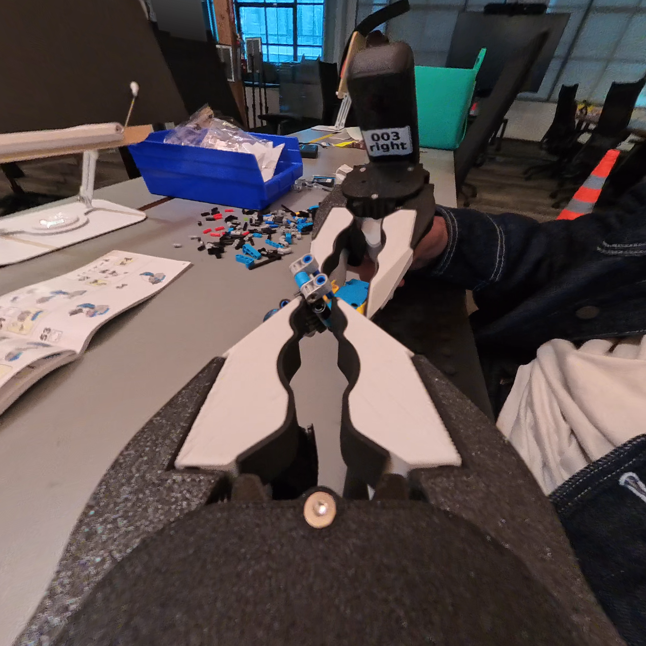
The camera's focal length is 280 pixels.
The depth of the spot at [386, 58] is 18 cm.
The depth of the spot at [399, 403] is 8 cm.
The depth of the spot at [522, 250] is 31 cm.
